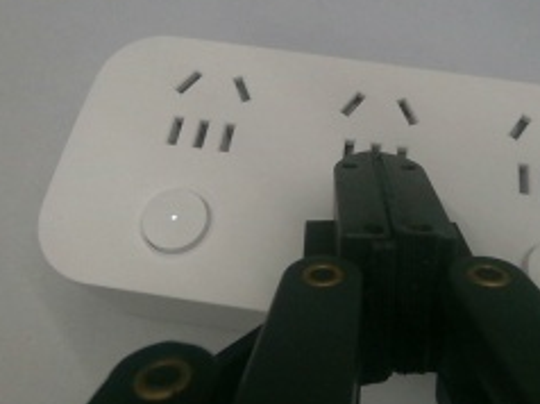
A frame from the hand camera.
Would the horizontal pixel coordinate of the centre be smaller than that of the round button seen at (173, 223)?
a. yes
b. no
b.
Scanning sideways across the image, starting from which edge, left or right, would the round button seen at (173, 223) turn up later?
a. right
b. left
a.
